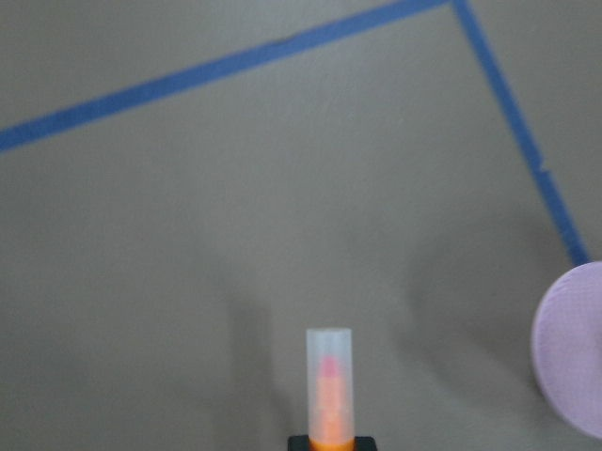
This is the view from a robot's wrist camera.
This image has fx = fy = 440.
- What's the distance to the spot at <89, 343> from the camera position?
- 0.186m.
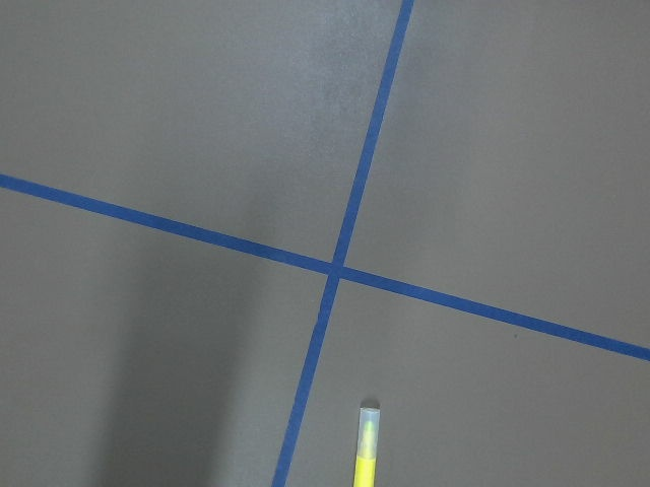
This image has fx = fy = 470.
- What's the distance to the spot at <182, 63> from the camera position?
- 0.394m.
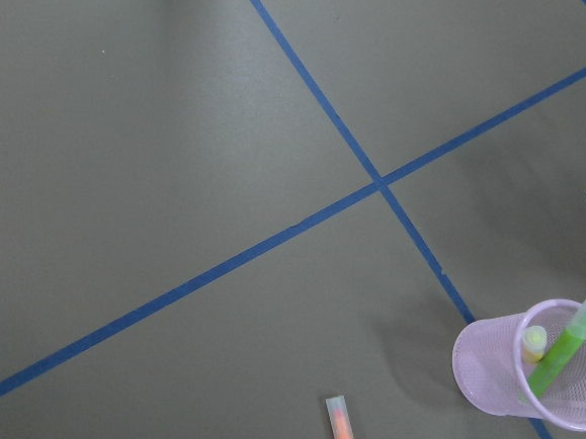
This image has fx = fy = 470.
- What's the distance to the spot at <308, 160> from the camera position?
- 0.460m.
